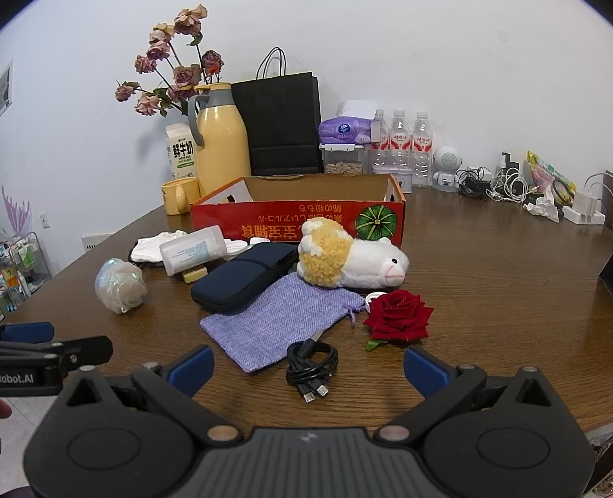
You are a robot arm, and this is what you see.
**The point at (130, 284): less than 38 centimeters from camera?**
yes

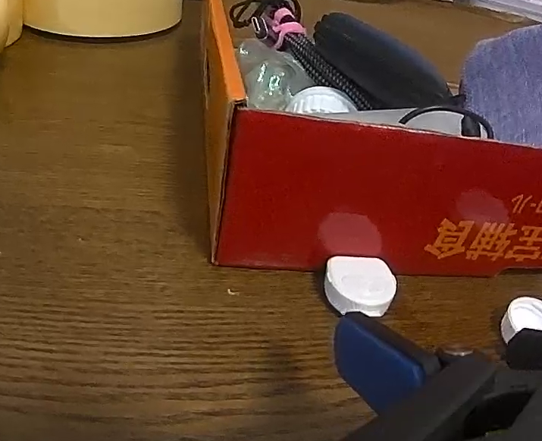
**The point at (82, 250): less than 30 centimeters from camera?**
yes

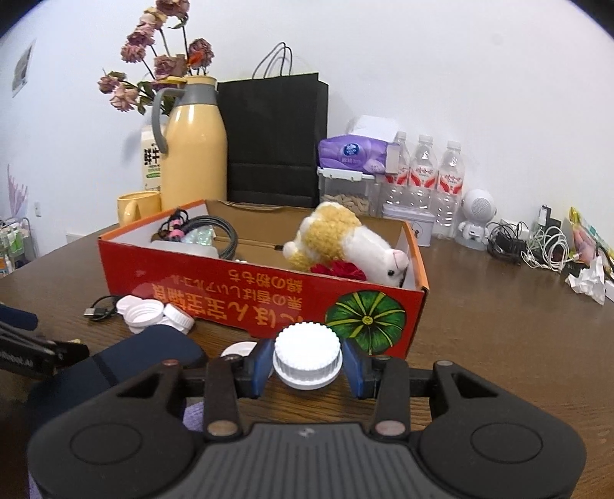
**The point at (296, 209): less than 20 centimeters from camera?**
no

